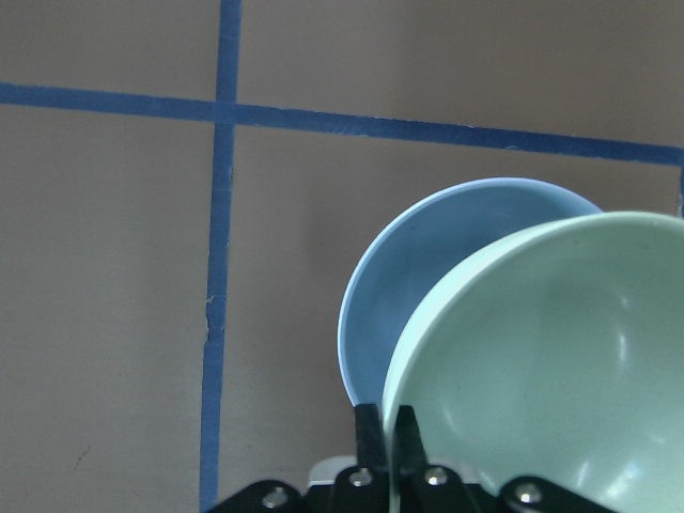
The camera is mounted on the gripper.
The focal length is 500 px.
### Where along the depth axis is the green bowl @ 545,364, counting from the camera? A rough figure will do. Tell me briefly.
Approximately 19 centimeters.

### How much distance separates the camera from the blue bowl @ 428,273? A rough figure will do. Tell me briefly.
The camera is 24 centimeters from the blue bowl @ 428,273.

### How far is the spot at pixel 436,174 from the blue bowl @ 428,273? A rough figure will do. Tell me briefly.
The distance is about 5 centimeters.

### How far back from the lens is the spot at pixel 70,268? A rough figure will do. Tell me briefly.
Depth: 25 centimeters.

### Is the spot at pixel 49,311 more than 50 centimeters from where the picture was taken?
no

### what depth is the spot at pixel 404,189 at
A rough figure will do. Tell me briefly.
25 centimeters.

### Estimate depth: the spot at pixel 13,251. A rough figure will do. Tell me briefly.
It's 25 centimeters away.

